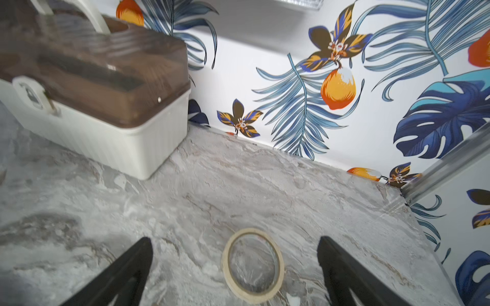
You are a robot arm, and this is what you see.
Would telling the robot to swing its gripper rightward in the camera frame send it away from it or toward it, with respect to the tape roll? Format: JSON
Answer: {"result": "toward it"}
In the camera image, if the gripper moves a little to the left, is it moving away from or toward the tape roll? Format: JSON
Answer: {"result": "away from"}
